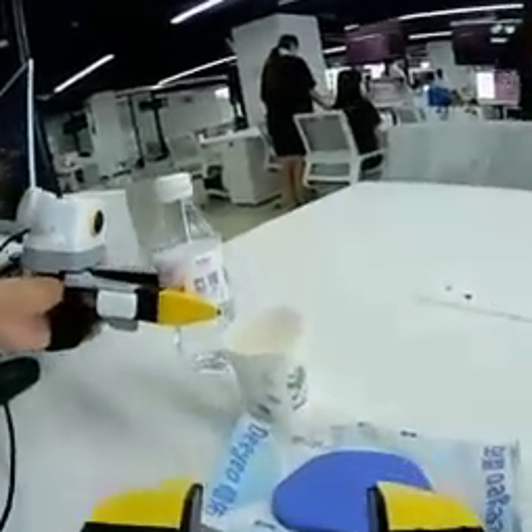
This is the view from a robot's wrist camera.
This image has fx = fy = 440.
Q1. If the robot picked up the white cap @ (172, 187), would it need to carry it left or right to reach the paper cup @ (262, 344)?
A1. right

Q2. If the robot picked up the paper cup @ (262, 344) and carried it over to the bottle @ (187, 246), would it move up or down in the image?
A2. up

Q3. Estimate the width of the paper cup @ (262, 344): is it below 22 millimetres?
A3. No.

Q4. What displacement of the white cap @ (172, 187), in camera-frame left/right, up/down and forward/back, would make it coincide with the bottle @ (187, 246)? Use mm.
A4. right by 13, down by 50 and forward by 3

